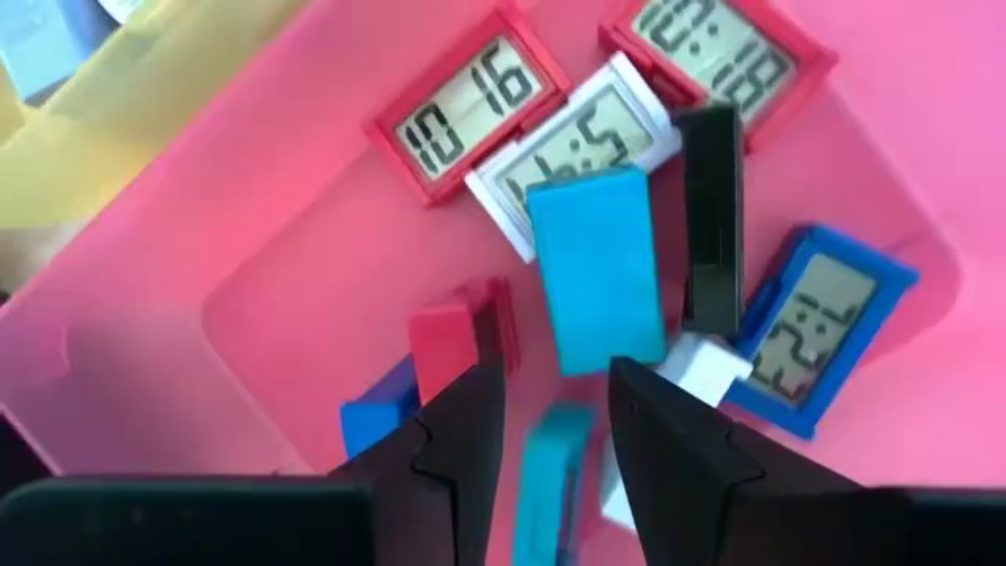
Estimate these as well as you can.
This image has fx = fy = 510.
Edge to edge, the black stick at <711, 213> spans 1.4 cm.
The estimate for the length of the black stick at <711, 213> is 6.1 cm.
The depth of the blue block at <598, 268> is 14.7 cm.
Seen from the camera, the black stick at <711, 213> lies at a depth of 13.6 cm.
